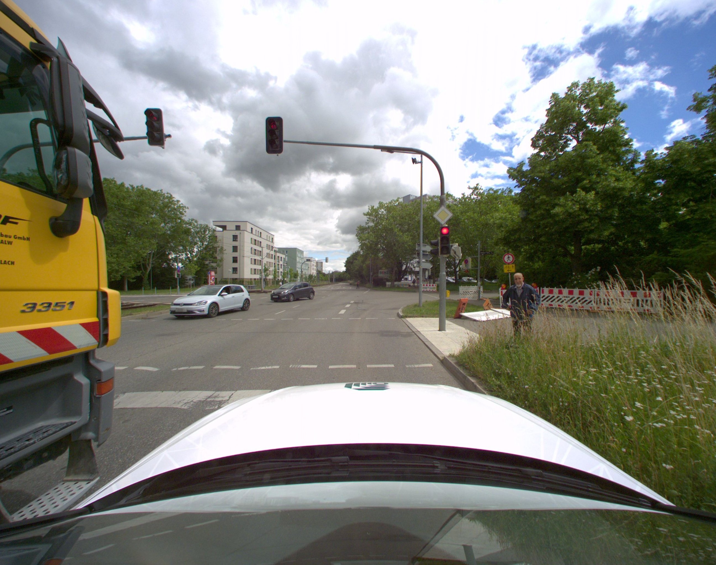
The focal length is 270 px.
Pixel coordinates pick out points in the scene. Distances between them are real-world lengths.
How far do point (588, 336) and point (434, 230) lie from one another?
39.0m

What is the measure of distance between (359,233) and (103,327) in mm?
43945

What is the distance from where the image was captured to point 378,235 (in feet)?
140

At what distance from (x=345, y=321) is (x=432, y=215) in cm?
508

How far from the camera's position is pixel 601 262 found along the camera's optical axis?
15.9m

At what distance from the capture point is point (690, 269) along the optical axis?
10.6m

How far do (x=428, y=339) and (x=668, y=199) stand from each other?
41.1 feet

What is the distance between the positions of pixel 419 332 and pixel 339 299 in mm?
15136

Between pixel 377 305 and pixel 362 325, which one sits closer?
pixel 362 325

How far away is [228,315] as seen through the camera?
1226 centimetres

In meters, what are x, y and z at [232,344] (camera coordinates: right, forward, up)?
(-3.30, 6.75, -1.58)

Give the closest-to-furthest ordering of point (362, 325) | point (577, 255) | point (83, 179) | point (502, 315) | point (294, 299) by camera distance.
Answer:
point (83, 179)
point (502, 315)
point (362, 325)
point (577, 255)
point (294, 299)

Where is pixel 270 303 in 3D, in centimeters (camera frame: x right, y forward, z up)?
(-651, 1884, -159)

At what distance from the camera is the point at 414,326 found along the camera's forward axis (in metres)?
8.68

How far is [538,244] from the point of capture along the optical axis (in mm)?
18876

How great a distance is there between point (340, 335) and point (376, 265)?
51.9 metres

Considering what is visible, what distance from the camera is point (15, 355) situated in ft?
4.16

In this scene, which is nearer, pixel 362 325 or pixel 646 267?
pixel 362 325

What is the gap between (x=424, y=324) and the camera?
9.02m

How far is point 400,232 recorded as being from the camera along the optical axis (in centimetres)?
4084

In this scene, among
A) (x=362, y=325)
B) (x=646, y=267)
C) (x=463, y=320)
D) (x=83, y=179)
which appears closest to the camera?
(x=83, y=179)

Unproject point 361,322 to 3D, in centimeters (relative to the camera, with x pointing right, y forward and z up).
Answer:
(-5, 988, -152)

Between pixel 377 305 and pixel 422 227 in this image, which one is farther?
pixel 377 305
